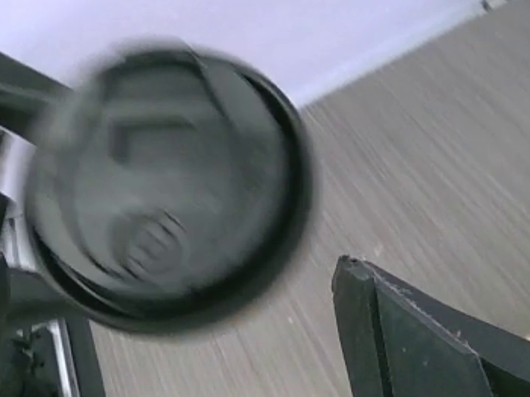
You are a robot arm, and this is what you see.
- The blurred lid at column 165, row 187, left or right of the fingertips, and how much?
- 0.2cm left or so.
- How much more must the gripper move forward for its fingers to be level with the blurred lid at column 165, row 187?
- Still 2.5cm.
